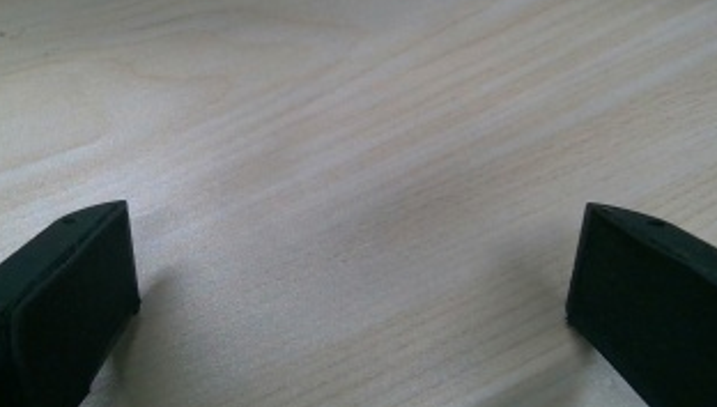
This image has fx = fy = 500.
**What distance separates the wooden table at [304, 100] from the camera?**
12.3 cm.

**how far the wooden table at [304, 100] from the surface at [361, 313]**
5.5 cm.

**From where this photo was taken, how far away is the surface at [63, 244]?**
6.7 cm.

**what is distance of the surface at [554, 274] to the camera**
10.8 cm.

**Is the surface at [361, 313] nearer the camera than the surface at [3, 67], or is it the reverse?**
The surface at [361, 313].

